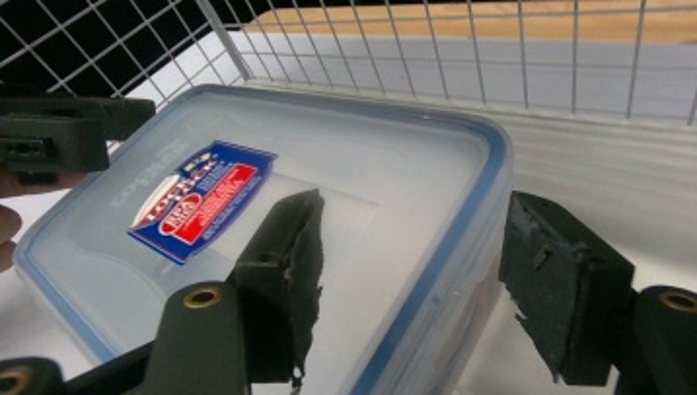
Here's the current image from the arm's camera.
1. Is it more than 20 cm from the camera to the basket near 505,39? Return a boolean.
True
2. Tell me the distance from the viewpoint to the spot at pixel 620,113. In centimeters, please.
It's roughly 20.7 cm from the lens.
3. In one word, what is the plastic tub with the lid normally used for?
Storage
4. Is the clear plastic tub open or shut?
Shut
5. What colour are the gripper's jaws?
Black
